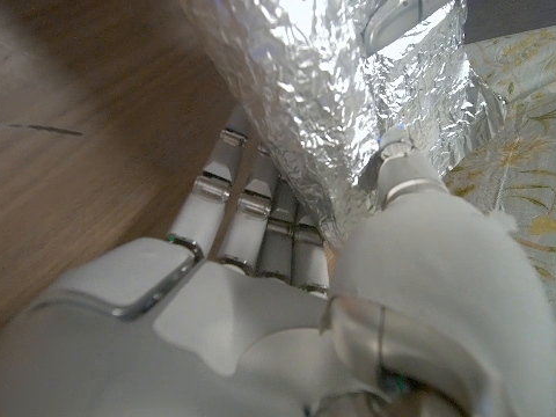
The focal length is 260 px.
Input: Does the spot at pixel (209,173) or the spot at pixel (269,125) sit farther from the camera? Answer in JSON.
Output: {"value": "spot at pixel (209,173)"}
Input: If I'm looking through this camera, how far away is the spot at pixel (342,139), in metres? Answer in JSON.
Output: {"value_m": 0.093}
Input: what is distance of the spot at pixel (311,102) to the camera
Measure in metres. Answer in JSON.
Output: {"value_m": 0.084}
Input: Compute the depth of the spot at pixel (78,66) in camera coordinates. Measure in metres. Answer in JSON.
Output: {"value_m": 0.159}
